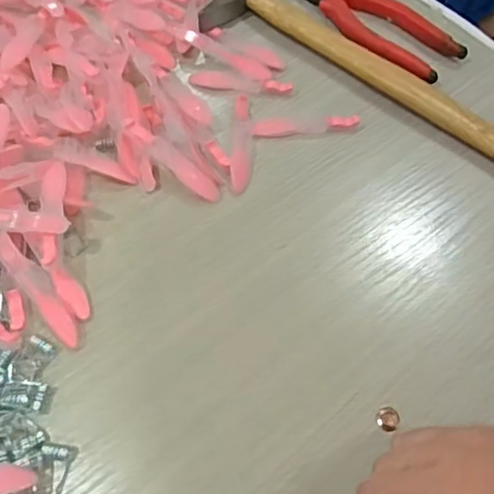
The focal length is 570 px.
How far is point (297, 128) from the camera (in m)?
0.39
